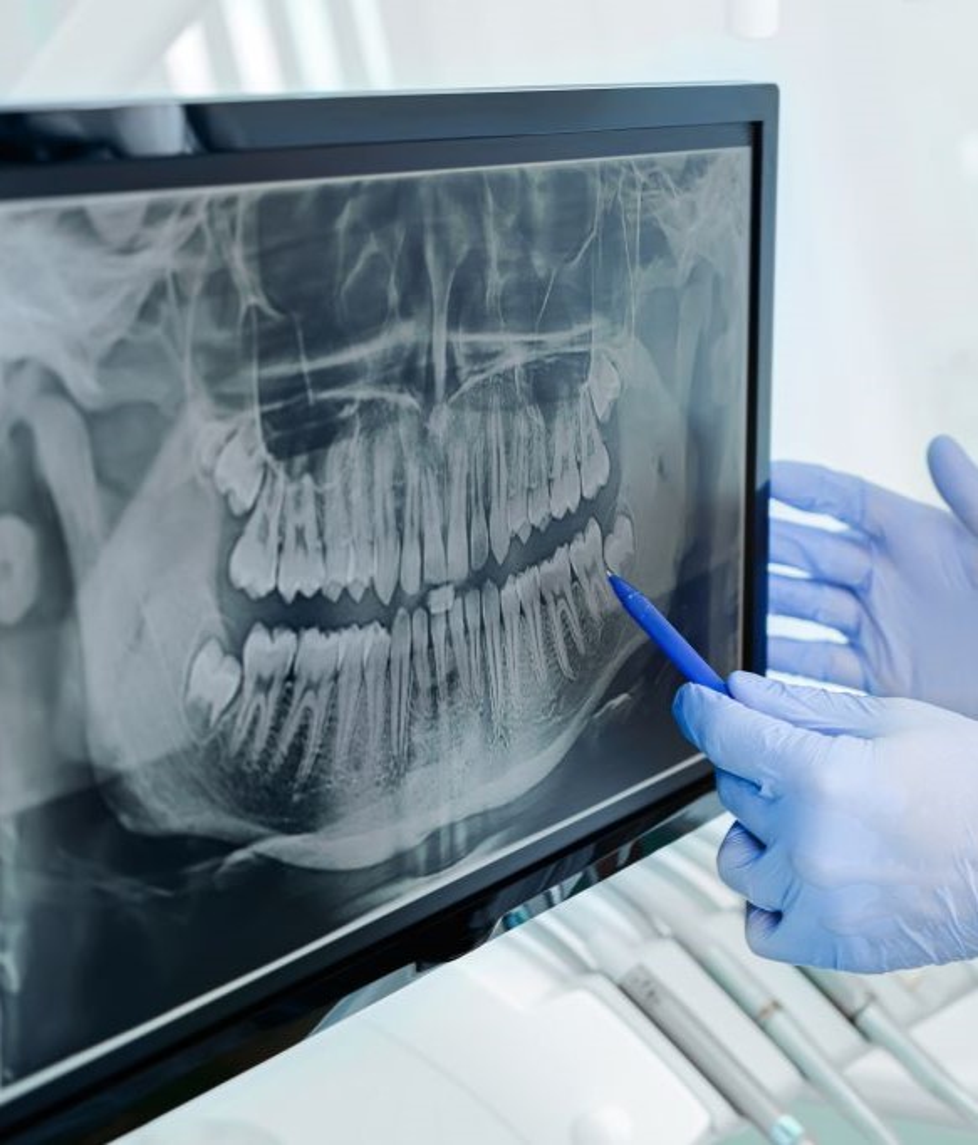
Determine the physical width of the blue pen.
0.8 centimetres.
